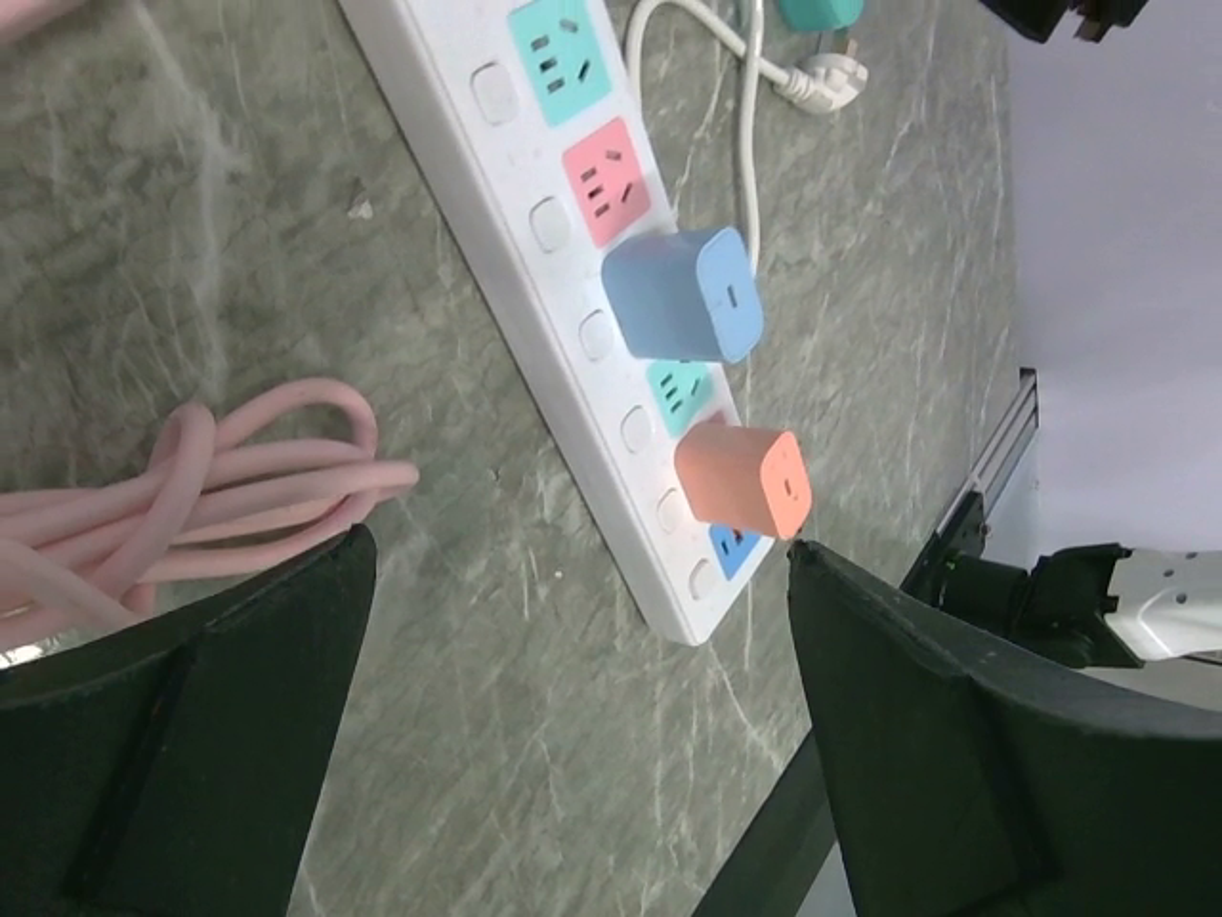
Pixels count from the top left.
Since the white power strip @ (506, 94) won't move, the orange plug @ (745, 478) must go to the left in the image to meet it.
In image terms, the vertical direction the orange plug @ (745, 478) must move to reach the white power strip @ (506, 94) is up.
